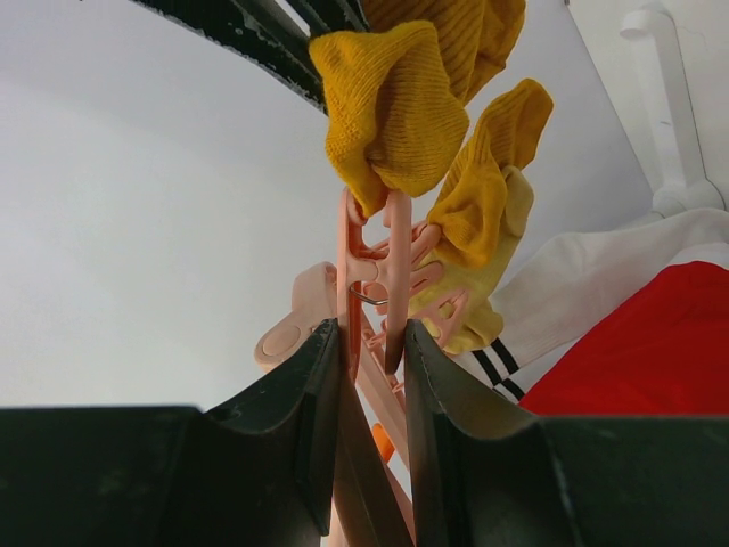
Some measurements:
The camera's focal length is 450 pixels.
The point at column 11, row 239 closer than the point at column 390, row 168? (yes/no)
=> No
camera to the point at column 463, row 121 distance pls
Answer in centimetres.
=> 9.7
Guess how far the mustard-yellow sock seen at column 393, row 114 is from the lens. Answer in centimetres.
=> 9.2
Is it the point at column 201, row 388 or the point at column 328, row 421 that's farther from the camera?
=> point at column 201, row 388
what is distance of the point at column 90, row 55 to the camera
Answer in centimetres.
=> 47.2
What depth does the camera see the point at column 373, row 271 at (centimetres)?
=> 12.1
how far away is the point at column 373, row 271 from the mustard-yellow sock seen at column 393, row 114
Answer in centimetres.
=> 4.3
